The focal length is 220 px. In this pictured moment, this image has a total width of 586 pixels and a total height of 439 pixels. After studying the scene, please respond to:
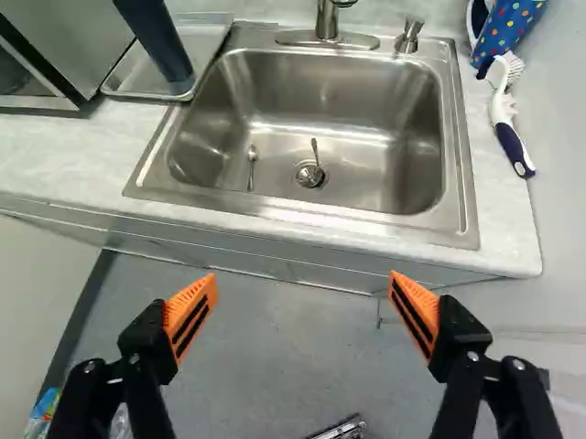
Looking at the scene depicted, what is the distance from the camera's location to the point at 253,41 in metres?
0.571

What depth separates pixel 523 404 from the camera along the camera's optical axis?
0.269 ft

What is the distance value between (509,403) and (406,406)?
124.1 cm

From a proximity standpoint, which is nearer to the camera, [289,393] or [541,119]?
[541,119]

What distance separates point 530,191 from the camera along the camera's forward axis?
1.255 ft

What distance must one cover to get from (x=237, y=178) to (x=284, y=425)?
1.114 metres

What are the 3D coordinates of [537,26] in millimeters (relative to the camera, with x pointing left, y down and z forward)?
(-460, -394, 397)

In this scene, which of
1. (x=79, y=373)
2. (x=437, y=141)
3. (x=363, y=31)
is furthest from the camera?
(x=363, y=31)

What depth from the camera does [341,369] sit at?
1070 millimetres

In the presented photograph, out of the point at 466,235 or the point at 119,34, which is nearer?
the point at 466,235

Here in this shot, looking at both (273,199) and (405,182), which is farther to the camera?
(405,182)

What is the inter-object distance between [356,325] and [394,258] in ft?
2.918

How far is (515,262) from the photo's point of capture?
344mm

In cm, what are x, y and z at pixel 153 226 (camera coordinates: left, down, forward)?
(30.6, -0.4, 45.1)

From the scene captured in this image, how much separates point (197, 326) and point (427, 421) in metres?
1.328

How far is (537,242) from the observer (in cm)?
35.4

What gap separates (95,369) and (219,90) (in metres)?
0.653

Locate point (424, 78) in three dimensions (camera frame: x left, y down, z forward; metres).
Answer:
(-0.295, -0.362, 0.522)

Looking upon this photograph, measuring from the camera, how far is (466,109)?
458 millimetres

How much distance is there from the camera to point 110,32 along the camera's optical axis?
0.485m

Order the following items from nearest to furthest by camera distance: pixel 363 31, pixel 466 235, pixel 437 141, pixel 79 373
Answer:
1. pixel 79 373
2. pixel 466 235
3. pixel 437 141
4. pixel 363 31

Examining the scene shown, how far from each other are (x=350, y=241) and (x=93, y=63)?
671 millimetres

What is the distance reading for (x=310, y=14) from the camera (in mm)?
570
